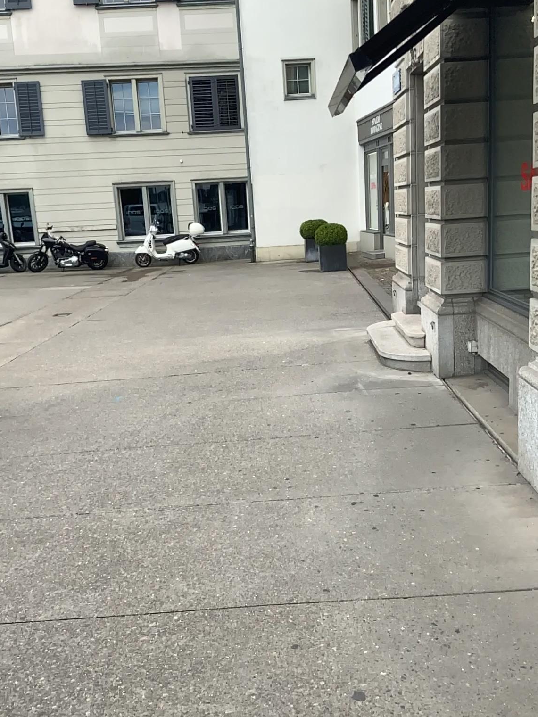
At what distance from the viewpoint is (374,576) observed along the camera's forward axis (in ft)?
10.8

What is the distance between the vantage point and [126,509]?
4251 mm

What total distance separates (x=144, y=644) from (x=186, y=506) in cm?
135

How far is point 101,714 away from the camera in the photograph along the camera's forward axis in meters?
2.52

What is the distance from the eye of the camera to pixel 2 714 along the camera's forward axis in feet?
8.46

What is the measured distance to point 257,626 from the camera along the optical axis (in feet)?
9.76

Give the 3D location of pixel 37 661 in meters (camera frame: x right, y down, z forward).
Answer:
(-0.87, 1.14, 2.86)

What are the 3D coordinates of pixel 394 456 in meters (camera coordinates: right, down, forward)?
(0.80, 0.62, 4.77)

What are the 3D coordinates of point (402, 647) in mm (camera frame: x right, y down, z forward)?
(490, 1062, 2761)

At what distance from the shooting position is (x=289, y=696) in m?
2.54

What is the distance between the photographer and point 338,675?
263 centimetres

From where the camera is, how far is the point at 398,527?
3.75m

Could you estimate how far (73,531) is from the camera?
4.01 meters
